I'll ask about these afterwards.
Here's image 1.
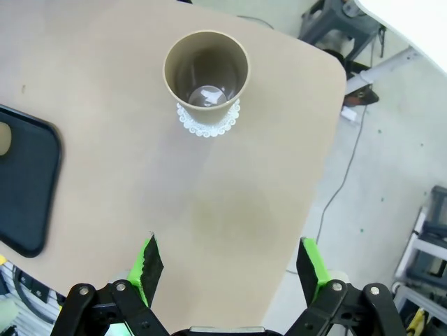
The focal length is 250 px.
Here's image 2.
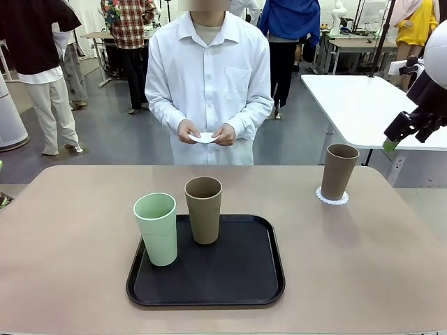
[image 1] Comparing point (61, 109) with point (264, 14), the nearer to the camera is point (61, 109).
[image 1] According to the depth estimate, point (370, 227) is 1310 mm from the camera.
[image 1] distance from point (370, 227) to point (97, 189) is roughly 1439 mm
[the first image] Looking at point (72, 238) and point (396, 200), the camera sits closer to point (72, 238).
